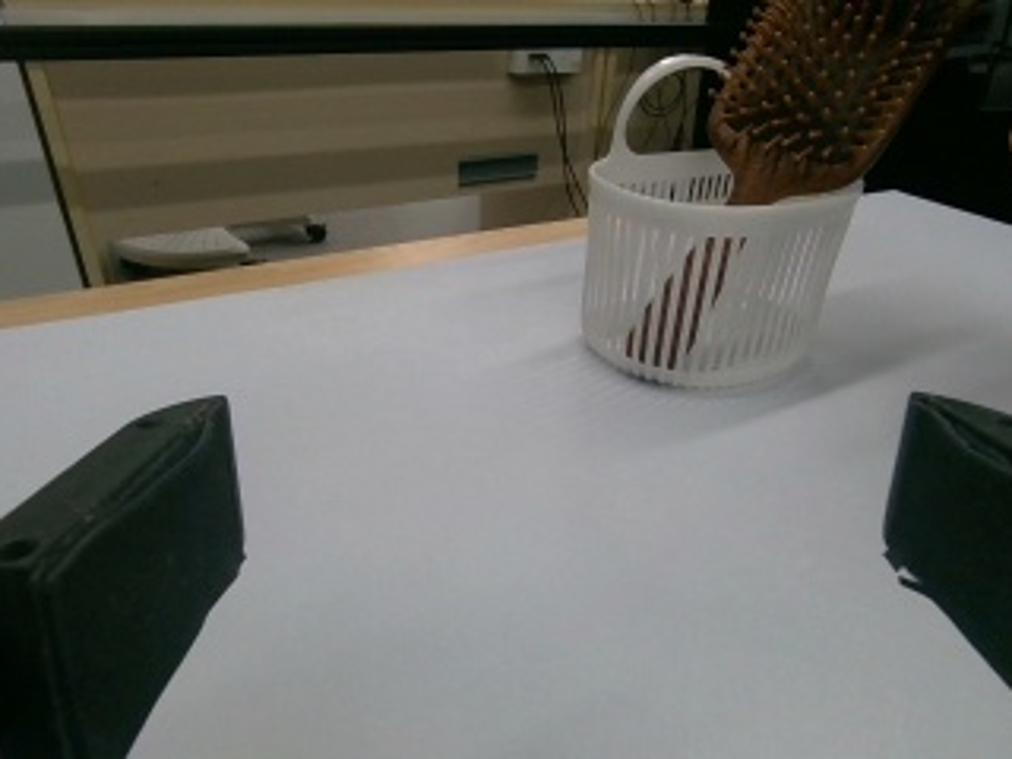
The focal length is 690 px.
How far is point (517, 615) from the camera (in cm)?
21.6
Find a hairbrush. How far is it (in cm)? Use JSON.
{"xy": [839, 58], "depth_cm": 30.7}
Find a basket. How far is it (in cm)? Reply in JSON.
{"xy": [706, 273], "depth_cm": 30.1}
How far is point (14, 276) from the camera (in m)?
1.224
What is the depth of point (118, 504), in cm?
6.6
